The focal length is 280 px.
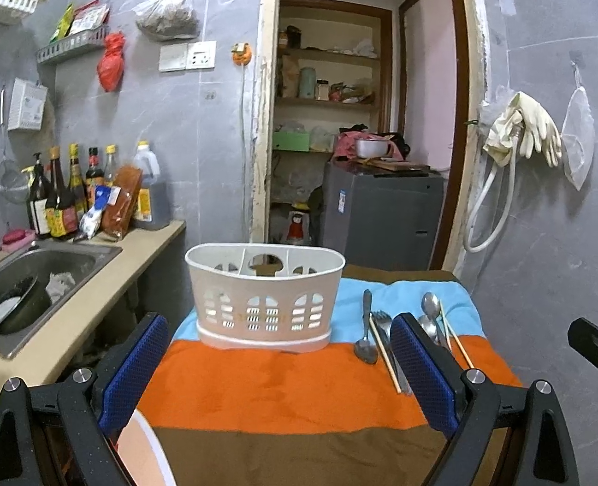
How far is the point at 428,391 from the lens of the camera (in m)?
0.075

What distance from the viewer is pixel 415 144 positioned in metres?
1.585

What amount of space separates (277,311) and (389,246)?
3.549 feet

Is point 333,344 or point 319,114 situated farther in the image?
point 319,114

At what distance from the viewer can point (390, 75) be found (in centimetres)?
172.0

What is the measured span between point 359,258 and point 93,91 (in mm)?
1278

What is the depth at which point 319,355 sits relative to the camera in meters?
0.360

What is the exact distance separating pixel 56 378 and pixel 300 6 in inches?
90.68

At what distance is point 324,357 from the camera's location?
358 millimetres

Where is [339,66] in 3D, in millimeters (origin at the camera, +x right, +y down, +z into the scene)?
(327, -1326, 1827)

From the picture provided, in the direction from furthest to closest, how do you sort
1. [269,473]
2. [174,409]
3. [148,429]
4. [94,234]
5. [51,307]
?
1. [94,234]
2. [51,307]
3. [174,409]
4. [148,429]
5. [269,473]

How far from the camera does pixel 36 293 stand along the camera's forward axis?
15.26 inches

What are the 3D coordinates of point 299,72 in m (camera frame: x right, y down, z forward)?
(0.028, -1.230, 1.790)

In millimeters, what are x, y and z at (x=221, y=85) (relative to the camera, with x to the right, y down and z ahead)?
(-208, -437, 680)

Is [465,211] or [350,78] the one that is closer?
[465,211]

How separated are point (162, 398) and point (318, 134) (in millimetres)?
2003

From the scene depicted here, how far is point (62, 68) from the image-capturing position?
0.574 m

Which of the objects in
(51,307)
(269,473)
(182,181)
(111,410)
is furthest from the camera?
(182,181)

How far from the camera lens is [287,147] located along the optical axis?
72.70 inches

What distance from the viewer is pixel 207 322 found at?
1.121ft

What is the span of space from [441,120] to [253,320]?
4.632 feet

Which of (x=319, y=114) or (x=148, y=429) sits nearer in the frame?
(x=148, y=429)

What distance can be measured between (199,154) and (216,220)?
20.3 cm
